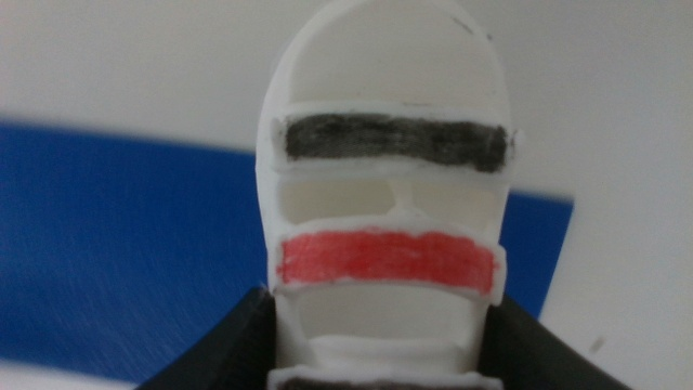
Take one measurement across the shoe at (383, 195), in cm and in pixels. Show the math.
True size ≈ 7.7 cm
Endpoints: (258, 195), (507, 195)
Size in pixels = 507 − 258 = 249 px
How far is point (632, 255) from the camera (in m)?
0.164
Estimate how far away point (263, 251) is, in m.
0.166
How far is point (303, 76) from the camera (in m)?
0.090
